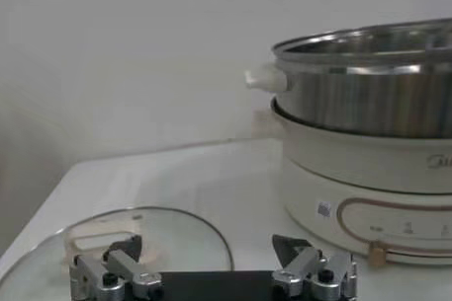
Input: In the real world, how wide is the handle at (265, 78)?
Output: Approx. 4.7 cm.
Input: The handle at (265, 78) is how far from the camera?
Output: Approx. 36.6 cm.
